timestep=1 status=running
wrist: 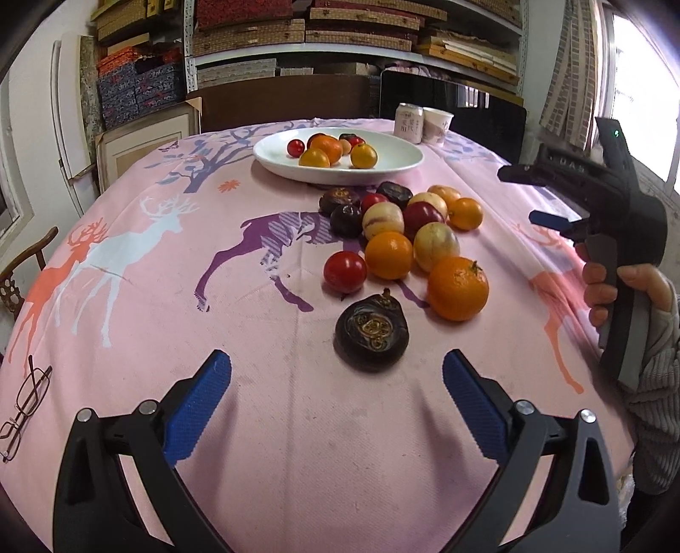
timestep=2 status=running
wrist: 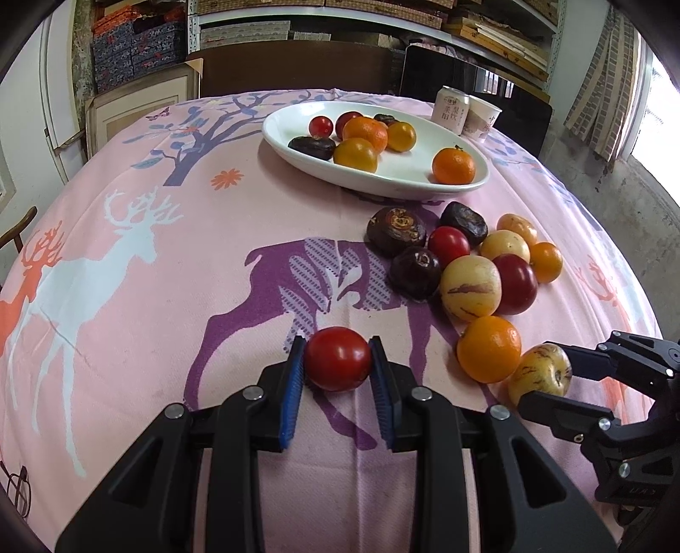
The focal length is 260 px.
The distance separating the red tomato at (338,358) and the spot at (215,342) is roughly 2.7 inches.
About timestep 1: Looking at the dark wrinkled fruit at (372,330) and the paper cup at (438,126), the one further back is the paper cup.
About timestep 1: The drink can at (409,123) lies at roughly 18.6 inches from the camera.
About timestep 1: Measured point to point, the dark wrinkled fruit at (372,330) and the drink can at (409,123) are 20.0 inches apart.
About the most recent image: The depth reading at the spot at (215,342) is 4.8 inches.
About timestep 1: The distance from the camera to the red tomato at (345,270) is 6.9 inches.
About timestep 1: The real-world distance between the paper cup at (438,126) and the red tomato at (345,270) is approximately 19.5 inches.
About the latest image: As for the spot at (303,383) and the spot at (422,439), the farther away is the spot at (303,383).
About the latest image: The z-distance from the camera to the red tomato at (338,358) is 4.0 inches.
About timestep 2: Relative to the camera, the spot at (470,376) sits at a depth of 4.7 inches.
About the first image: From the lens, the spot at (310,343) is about 6.2 inches away.
